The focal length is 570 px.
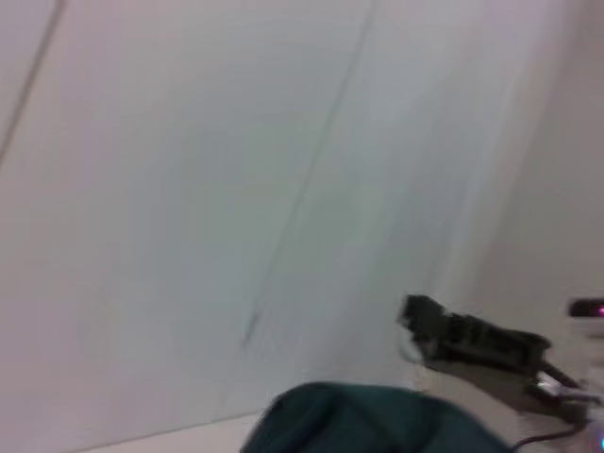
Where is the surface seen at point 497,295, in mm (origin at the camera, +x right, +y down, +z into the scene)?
(461, 153, 1321)

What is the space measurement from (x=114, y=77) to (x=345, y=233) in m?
0.419

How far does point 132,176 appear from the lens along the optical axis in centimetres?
45.9

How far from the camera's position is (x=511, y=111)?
3.621 feet

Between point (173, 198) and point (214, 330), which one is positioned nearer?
point (173, 198)

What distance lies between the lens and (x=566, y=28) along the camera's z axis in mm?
1182

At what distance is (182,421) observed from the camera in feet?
2.085

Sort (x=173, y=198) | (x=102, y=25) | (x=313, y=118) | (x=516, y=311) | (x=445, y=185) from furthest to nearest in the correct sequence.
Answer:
(x=516, y=311) → (x=445, y=185) → (x=313, y=118) → (x=173, y=198) → (x=102, y=25)

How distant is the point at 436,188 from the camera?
3.120 ft

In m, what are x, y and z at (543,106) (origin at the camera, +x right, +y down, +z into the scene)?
(0.537, -0.267, 1.262)

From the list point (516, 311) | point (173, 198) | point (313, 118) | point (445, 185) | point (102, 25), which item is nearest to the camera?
point (102, 25)

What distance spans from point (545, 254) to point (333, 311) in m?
0.693

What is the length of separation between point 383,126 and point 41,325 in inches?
18.69

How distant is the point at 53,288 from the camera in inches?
17.27

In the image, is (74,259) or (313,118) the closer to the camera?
(74,259)

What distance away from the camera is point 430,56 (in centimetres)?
77.3

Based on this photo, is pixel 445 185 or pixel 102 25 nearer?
pixel 102 25

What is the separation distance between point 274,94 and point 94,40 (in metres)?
0.197

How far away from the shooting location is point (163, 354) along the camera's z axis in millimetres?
568

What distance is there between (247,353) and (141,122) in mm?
339

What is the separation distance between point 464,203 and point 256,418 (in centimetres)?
58.0

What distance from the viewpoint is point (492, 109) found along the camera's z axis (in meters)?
1.023

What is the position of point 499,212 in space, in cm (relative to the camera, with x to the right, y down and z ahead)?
(46.1, -3.6, 130.8)
